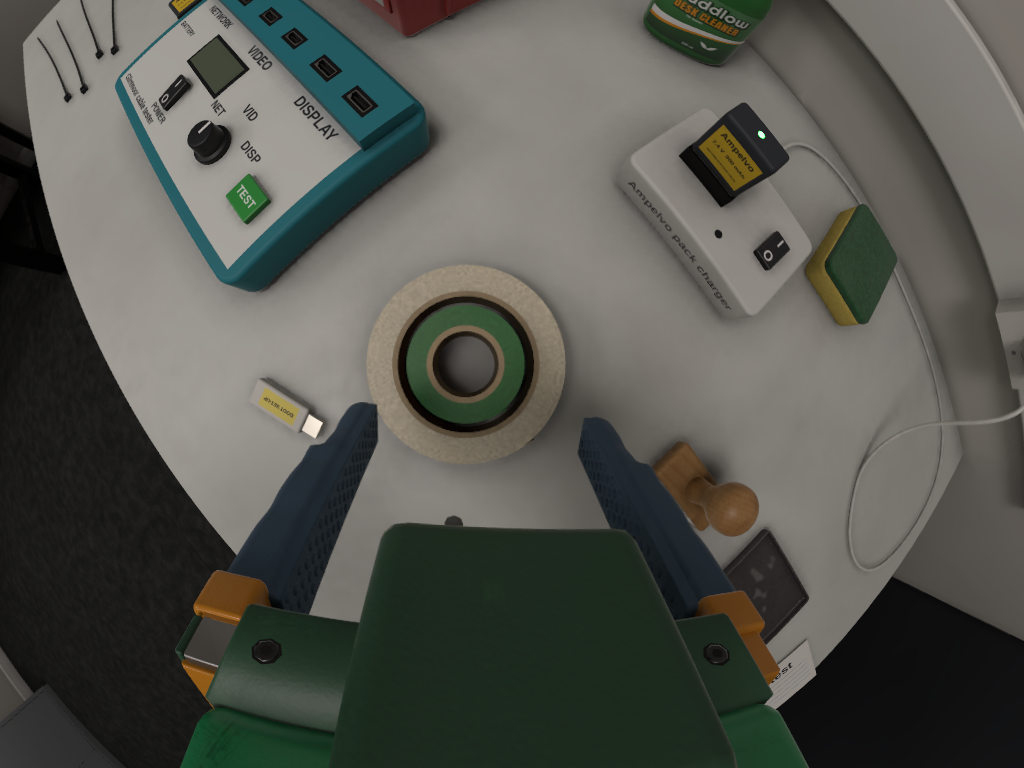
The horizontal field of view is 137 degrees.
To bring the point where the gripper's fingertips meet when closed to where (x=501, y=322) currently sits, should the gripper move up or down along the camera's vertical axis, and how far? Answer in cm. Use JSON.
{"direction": "up", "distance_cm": 5.0}

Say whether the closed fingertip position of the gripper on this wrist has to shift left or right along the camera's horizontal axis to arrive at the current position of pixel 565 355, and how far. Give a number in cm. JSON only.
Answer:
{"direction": "right", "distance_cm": 4.6}

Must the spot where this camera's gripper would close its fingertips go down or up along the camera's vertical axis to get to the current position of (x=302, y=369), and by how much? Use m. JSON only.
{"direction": "up", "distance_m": 0.027}

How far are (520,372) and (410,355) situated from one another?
58mm

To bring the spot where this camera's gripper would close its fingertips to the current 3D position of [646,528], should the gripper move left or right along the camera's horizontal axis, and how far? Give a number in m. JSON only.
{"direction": "right", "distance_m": 0.047}

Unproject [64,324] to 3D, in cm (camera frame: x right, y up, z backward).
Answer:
(-158.2, 21.0, -90.2)

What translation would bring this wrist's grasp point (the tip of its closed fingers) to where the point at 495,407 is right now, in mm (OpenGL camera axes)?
(4, 6, -57)

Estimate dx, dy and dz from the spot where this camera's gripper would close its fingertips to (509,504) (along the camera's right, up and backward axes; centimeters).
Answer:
(1.1, -5.9, -9.8)

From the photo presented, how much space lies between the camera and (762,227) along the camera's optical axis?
240mm

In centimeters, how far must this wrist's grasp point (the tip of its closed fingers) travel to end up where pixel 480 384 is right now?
9.5

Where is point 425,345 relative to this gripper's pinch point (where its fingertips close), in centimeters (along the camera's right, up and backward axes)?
(-3.3, 3.8, -5.2)

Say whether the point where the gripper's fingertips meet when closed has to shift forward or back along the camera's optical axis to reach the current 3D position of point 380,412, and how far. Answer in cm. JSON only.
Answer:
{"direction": "forward", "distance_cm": 6.4}

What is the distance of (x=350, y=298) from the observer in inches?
9.86

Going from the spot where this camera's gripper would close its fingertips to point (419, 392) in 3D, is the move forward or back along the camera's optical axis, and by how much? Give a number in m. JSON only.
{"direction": "forward", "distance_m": 0.053}

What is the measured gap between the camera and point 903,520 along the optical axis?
0.311 m

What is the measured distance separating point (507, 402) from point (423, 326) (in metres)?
0.059

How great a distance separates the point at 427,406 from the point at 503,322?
0.059 meters

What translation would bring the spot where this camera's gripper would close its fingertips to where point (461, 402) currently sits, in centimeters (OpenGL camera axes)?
(-1.4, 0.8, -5.5)

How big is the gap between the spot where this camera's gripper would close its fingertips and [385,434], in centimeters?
11.1

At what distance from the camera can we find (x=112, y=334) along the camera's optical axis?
0.755ft
